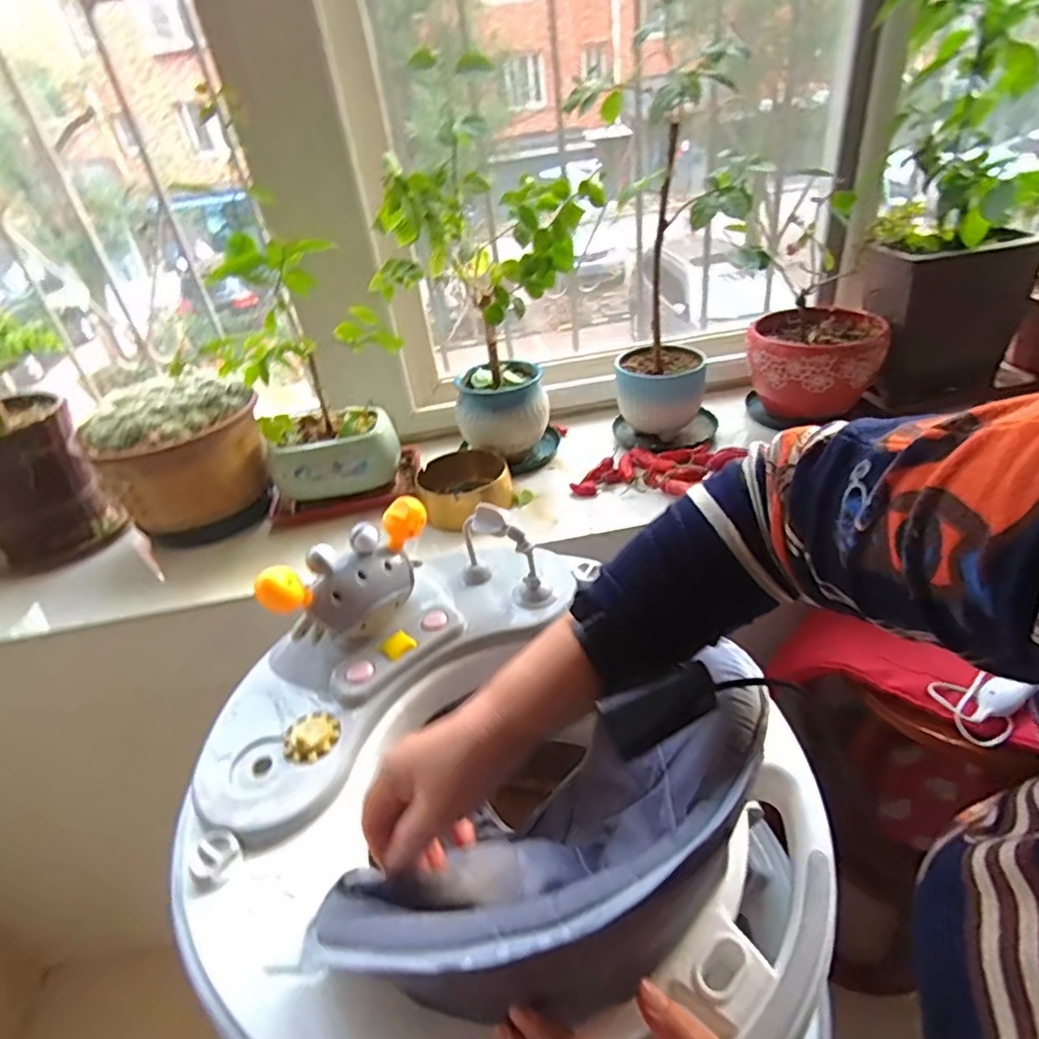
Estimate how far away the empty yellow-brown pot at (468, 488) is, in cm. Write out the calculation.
Edge pixels: (421, 502), (508, 466)
Actual span ≈ 13.9 cm
Apparent span = √((508 - 421)² + (502 - 466)²) = 94 px
Focal length ≈ 610 px
Distance = focal length · actual span / apparent span = 610 · 13.9 / 94 = 90.2 cm
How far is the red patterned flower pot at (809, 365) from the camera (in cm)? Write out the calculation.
Edge pixels: (746, 347), (889, 347)
Actual span ≈ 22.8 cm
Apparent span = 889 - 746 = 143 px
Distance = focal length · actual span / apparent span = 610 · 22.8 / 143 = 97.3 cm
